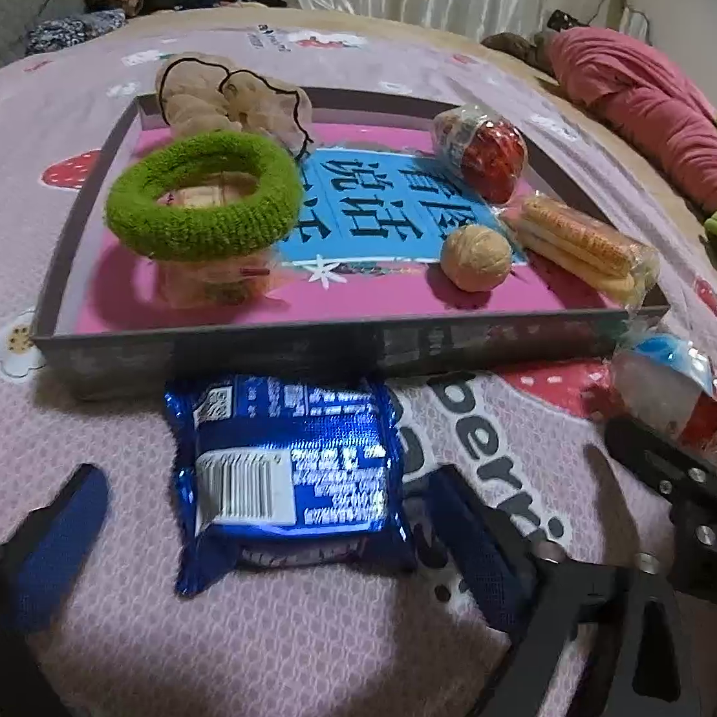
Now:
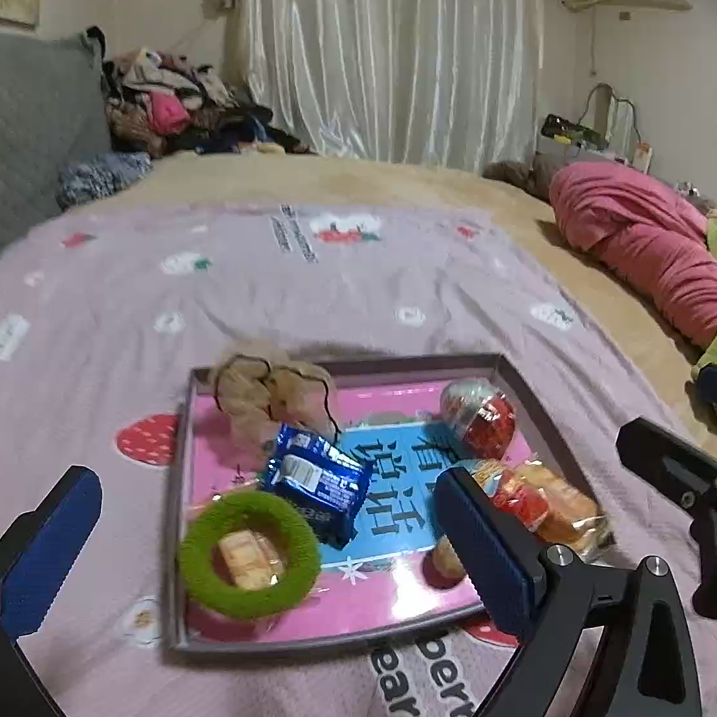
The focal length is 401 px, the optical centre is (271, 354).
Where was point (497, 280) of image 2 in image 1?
[492, 89]
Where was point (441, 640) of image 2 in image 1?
[466, 385]
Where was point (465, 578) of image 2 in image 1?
[488, 304]
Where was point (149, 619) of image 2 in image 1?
[27, 341]
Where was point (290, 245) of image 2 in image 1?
[265, 45]
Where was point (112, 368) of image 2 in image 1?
[55, 127]
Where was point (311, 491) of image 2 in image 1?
hidden
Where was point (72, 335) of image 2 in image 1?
[19, 117]
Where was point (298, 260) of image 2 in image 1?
[272, 52]
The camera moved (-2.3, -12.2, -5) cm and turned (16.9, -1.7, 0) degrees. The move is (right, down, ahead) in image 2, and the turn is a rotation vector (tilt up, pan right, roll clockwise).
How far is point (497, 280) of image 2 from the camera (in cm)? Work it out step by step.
Match in image 1: (492, 89)
Lens distortion: too large to triangulate
Depth by eye ≈ 52.3 cm
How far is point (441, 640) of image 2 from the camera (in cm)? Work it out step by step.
Match in image 1: (466, 385)
Lens distortion: too large to triangulate
Depth by eye ≈ 18.1 cm
